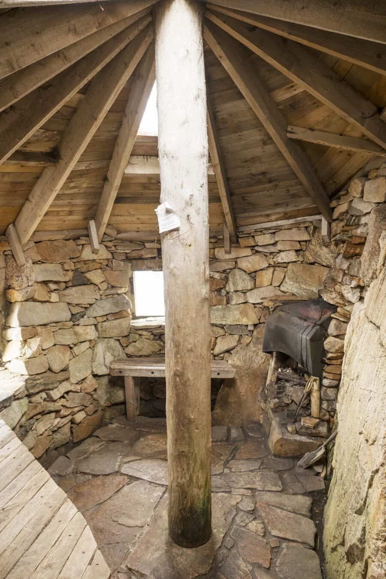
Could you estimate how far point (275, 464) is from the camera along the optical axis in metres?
3.27

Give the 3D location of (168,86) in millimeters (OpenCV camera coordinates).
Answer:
(-124, -1038, 1809)

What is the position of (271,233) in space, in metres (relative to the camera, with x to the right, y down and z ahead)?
(0.89, -0.64, 4.01)

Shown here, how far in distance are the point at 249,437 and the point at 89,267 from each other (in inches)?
104

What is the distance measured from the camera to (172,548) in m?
2.22

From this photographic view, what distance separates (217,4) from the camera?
1.74m

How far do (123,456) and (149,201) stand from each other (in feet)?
8.71

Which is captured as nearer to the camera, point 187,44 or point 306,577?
point 187,44

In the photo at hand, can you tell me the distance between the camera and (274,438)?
11.1 feet

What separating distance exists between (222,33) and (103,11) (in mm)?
852

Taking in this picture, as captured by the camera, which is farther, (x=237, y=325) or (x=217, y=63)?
(x=237, y=325)

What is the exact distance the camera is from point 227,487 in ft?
9.82

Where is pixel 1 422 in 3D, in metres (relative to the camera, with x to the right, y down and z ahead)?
(-1.22, 0.85, 2.26)

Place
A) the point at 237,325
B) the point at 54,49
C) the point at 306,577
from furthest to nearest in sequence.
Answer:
the point at 237,325
the point at 306,577
the point at 54,49

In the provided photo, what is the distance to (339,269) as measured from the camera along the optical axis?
329 centimetres

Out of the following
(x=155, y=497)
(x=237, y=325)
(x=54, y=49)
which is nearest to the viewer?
(x=54, y=49)

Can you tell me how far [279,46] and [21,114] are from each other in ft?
5.56

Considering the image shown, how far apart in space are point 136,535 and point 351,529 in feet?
4.78

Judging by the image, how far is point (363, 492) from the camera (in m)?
1.77

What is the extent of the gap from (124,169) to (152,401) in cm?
305

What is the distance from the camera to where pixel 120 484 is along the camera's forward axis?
10.3ft

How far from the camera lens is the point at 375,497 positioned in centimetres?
158
